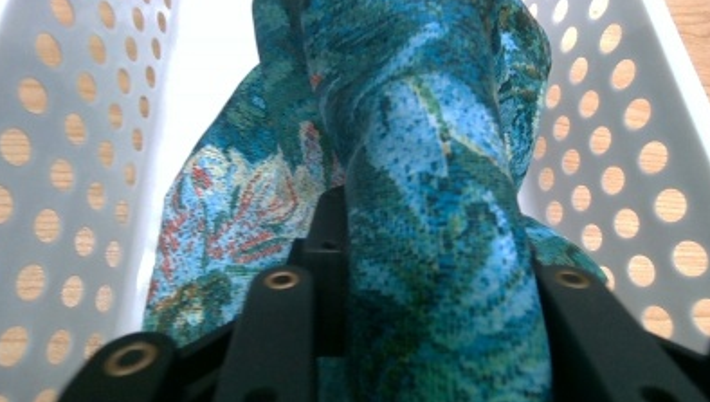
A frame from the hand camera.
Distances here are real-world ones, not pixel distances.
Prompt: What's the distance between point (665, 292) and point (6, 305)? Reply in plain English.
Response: The distance separating point (665, 292) and point (6, 305) is roughly 15.7 cm.

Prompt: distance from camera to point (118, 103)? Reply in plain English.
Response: The estimated depth of point (118, 103) from the camera is 12.8 cm.

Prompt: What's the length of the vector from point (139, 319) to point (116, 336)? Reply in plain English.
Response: Going straight from point (139, 319) to point (116, 336) covers 0.8 cm.

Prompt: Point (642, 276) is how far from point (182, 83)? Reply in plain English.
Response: The direct distance between point (182, 83) and point (642, 276) works out to 18.0 cm.

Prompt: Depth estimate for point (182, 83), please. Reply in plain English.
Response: Point (182, 83) has a depth from the camera of 16.7 cm.

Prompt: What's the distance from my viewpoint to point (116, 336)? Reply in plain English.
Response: The camera sees point (116, 336) at a depth of 12.5 cm.

